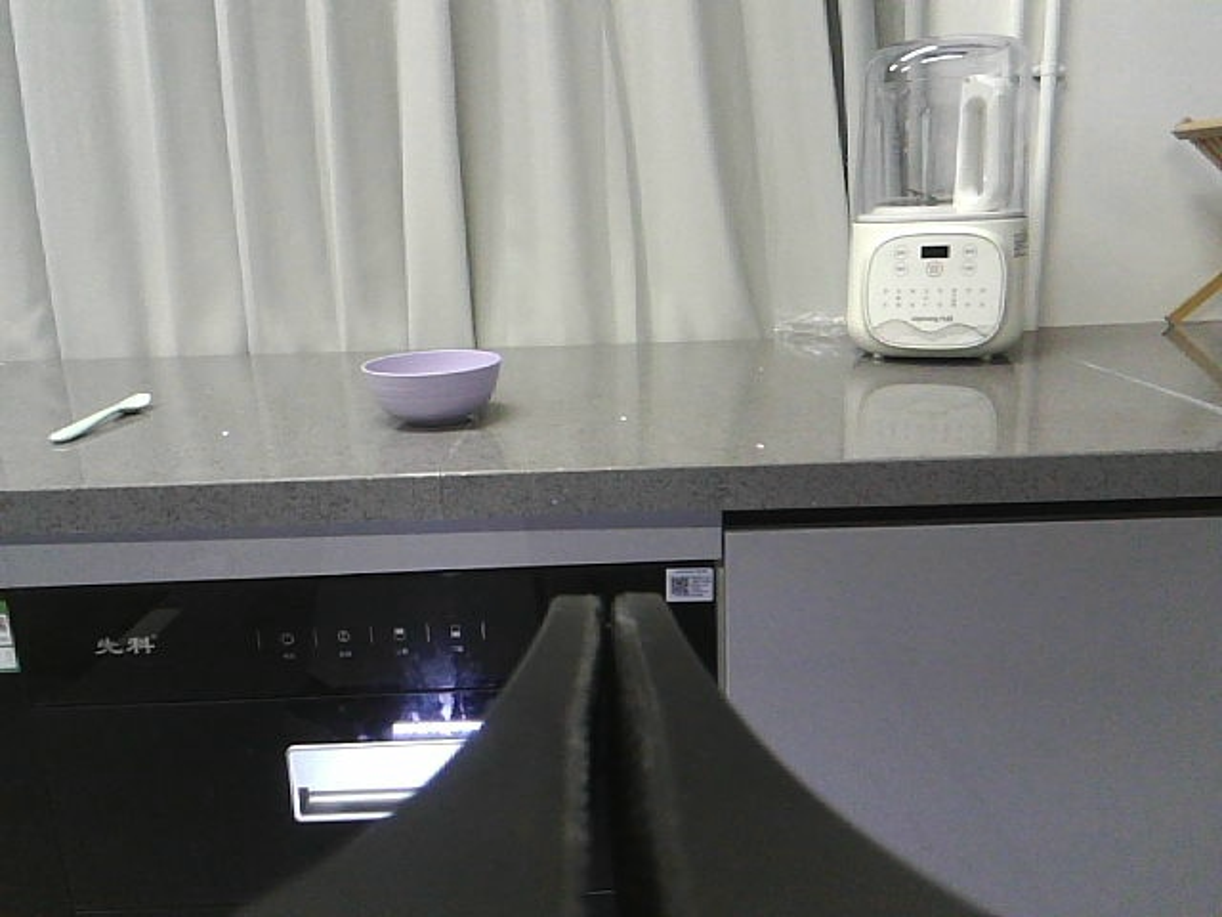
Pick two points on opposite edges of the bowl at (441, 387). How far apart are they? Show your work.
True span ≈ 11.2 cm
Edge pixels: (371, 387), (493, 387)
Span in pixels = 493 − 371 = 122 px
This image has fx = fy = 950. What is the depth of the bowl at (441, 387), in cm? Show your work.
Depth = focal length × true span / span in pixels = 950 × 11.2 / 122 = 87.2 cm
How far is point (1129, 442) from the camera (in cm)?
77.6
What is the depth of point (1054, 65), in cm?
127.2
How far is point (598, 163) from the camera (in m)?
1.332
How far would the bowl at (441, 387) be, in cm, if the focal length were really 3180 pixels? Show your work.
Depth = focal length × true span / span in pixels = 3180 × 11.2 / 122 = 291.9 cm
